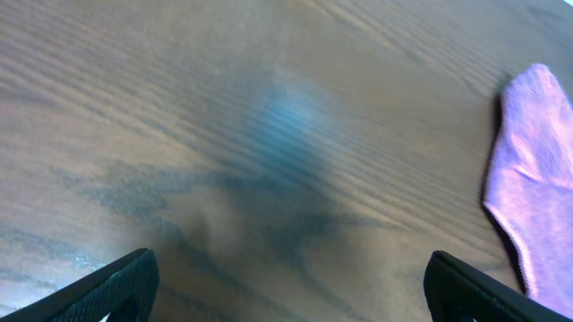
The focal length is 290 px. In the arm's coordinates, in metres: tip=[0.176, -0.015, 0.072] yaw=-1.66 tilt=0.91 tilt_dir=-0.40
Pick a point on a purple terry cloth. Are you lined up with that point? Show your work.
Purple terry cloth: at (528, 200)
Spot straight below the gripper: (233, 271)
Error right in the image ≈ 0.284 m
Error up in the image ≈ 0.069 m
Image right, in the arm's axes = (cos(yaw), sin(yaw)) = (cos(-1.66), sin(-1.66)) = (-0.089, -0.996)
Image up, in the arm's axes = (-sin(yaw), cos(yaw)) = (0.996, -0.089)
Move = error right × image right + error up × image up = 0.284 × (-0.089, -0.996) + 0.069 × (0.996, -0.089) = (0.043, -0.289) m
Target = tip + move = (0.176, -0.015) + (0.043, -0.289) = (0.219, -0.304) m
Length of the move = √(0.043² + (-0.289)²) = 0.292 m
Lined up (within 0.02 m)? 0.292 ≥ 0.02, so no
